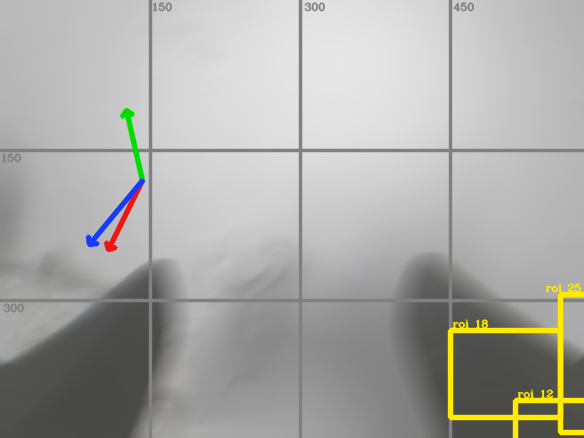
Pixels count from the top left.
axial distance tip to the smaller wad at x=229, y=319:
1.9 inches
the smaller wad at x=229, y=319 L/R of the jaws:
left
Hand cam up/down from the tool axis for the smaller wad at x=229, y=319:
down
